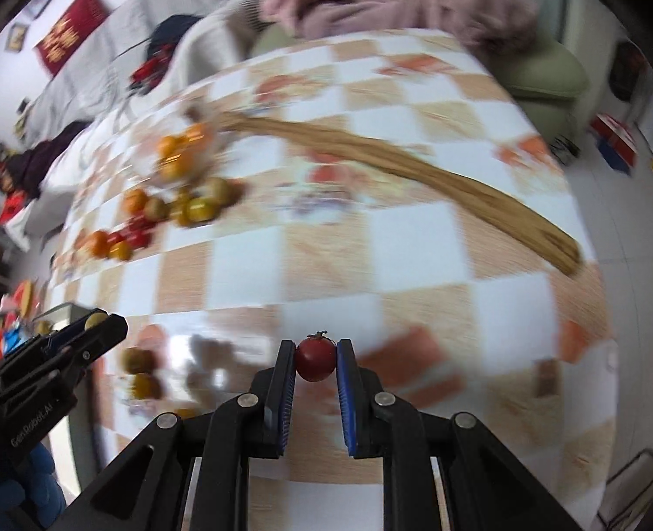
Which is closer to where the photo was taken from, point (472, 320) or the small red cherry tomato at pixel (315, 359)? small red cherry tomato at pixel (315, 359)
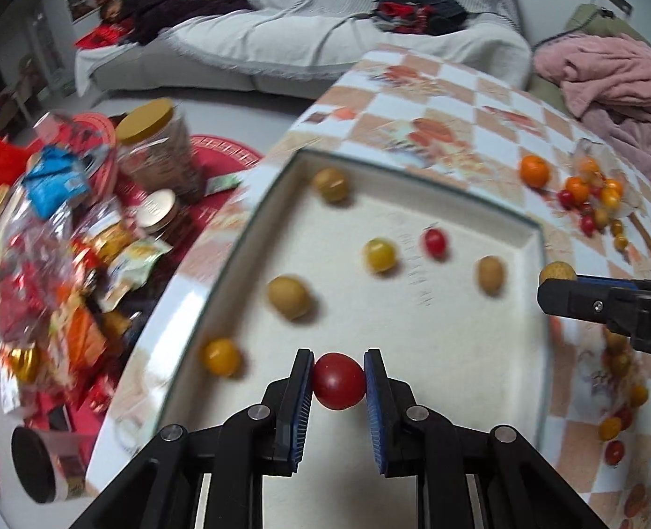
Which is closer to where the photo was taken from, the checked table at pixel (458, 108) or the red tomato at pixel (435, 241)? red tomato
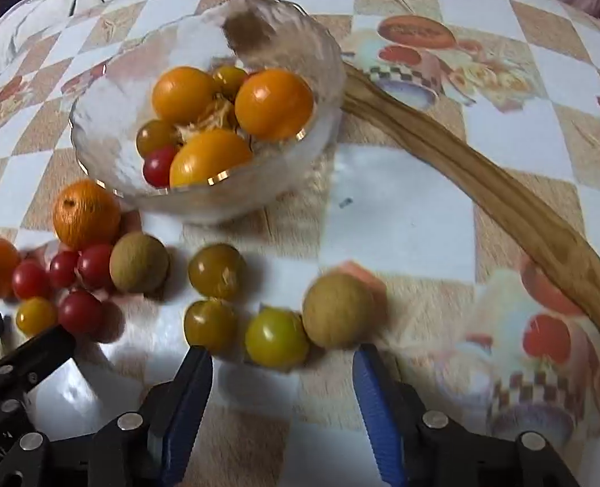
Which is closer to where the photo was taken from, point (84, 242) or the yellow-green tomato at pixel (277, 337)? yellow-green tomato at pixel (277, 337)
